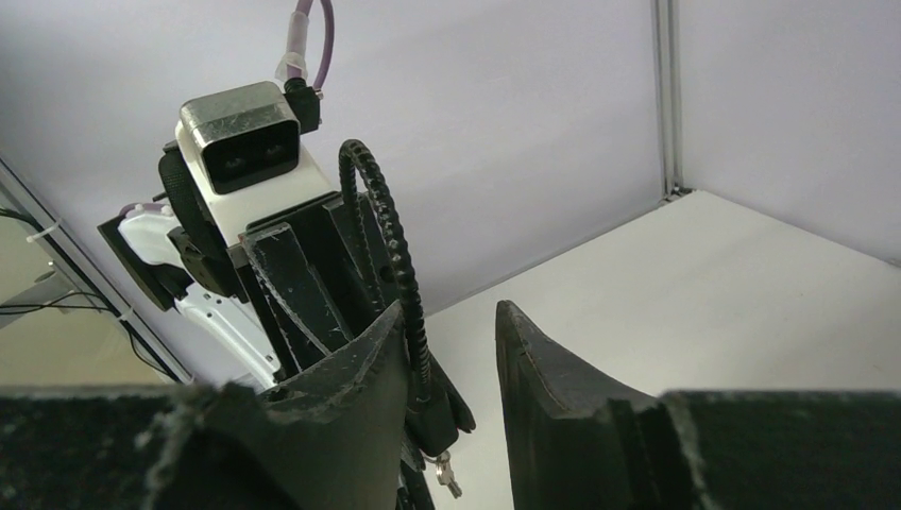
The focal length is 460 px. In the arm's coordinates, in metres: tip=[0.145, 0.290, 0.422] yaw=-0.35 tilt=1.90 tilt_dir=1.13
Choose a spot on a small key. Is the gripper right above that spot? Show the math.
Small key: at (442, 461)
Spot straight below the gripper: below the picture
Offset right in the picture ~ -0.033 m
Offset up in the picture ~ 0.011 m
Picture right, in the arm's axes = (cos(yaw), sin(yaw)) = (cos(-0.35), sin(-0.35)) = (0.939, -0.343)
Picture up, in the arm's axes = (-sin(yaw), cos(yaw)) = (0.343, 0.939)
Move = offset right * picture right + offset up * picture up = -0.033 * (0.939, -0.343) + 0.011 * (0.343, 0.939) = (-0.027, 0.022) m
Goal = tip + move = (0.145, 0.290) + (-0.027, 0.022) = (0.118, 0.312) m
Distance to move = sqrt((-0.027)**2 + 0.022**2) = 0.035 m
Lined up (within 0.02 m)? 0.035 >= 0.02, so no
